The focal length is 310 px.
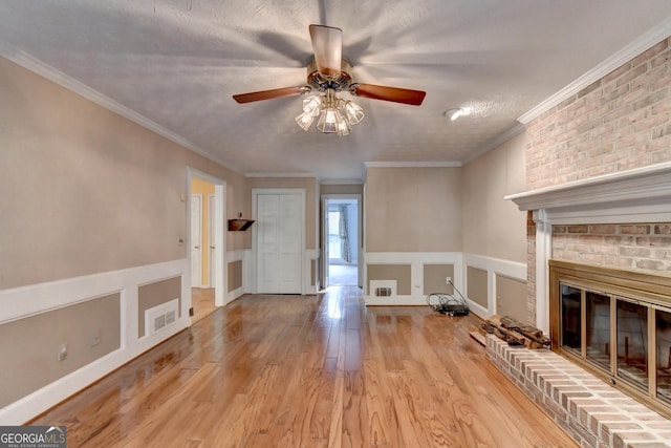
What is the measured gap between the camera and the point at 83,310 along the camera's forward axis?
2414mm

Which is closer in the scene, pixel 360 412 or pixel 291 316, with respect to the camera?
pixel 360 412

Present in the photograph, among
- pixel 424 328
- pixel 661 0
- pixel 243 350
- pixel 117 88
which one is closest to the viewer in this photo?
pixel 661 0

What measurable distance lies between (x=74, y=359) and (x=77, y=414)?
431 mm

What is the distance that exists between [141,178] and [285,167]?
2537mm

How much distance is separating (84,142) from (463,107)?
10.3 ft

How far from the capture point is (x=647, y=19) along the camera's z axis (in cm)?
164

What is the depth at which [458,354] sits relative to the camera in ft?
10.1

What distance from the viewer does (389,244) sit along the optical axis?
507cm

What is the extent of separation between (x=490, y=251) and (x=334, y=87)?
3.08m

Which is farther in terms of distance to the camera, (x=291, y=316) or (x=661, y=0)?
(x=291, y=316)

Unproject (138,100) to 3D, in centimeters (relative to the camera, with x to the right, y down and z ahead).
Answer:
(-165, -104, 263)

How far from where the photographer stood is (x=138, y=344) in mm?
3020

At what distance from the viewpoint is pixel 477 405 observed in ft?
7.16

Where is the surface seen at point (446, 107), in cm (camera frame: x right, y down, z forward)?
(98, -103, 278)

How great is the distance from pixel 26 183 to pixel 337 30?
217 centimetres

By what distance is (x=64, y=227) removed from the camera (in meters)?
2.27

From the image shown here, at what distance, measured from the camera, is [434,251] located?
16.6ft

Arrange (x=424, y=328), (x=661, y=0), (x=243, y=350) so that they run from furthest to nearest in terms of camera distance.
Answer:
1. (x=424, y=328)
2. (x=243, y=350)
3. (x=661, y=0)

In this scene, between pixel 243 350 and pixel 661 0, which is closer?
pixel 661 0

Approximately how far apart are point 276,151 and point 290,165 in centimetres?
88

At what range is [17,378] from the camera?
1.93 m

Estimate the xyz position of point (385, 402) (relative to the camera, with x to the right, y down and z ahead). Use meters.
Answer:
(0.35, 1.26, 2.22)
